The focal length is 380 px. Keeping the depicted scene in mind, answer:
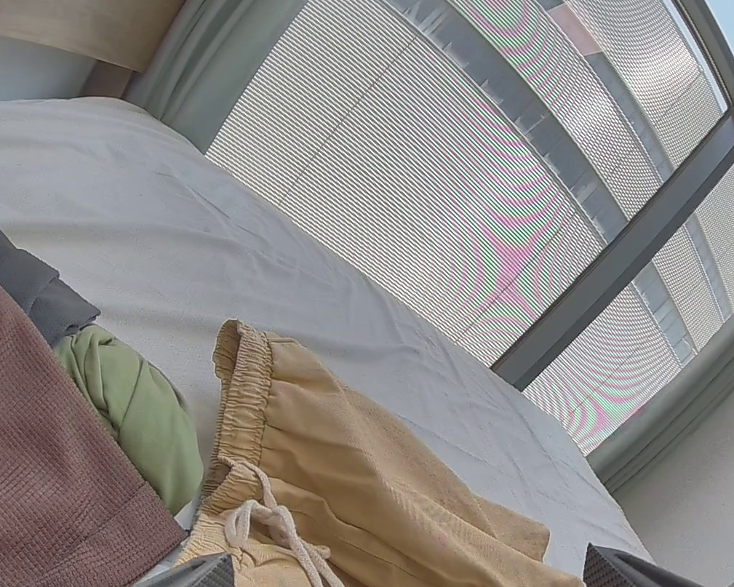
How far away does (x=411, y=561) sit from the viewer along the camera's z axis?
214 mm

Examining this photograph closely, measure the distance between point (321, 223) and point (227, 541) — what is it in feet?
3.582

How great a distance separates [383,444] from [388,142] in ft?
3.348

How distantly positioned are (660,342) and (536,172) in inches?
40.47

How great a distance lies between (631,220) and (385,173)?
102.9cm

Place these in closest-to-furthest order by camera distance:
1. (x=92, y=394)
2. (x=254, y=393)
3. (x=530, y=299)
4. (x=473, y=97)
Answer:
(x=92, y=394), (x=254, y=393), (x=473, y=97), (x=530, y=299)

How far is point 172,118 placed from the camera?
92.9 cm

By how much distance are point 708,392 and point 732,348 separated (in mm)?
259

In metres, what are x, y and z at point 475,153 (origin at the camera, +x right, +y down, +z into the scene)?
(0.342, -0.464, 1.188)

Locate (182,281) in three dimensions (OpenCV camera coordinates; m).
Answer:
(-0.209, -0.019, 0.412)

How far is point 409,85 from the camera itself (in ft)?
3.588

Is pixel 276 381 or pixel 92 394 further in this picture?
pixel 276 381

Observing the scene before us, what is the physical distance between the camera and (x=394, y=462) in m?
0.315

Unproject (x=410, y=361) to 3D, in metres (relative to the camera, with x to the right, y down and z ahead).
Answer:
(0.084, 0.130, 0.719)

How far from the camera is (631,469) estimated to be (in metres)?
1.485

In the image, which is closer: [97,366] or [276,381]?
[97,366]

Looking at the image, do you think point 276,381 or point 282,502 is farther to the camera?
point 276,381

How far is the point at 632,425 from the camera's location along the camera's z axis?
147.1 centimetres

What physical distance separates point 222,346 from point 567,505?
78.0 cm

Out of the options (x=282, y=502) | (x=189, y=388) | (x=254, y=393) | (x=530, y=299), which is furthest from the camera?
(x=530, y=299)

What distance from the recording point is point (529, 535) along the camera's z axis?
38.9cm

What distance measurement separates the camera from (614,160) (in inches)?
48.91

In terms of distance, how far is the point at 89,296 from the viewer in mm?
289
